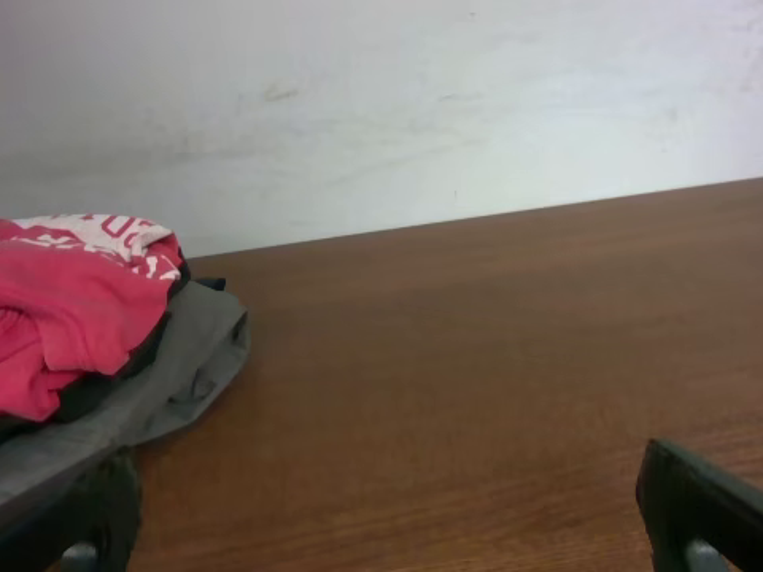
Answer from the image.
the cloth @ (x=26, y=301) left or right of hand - left
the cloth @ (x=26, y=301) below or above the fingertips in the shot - above
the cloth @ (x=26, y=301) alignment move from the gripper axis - left by 21 centimeters, down by 6 centimeters
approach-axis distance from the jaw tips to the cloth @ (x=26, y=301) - 19 centimeters
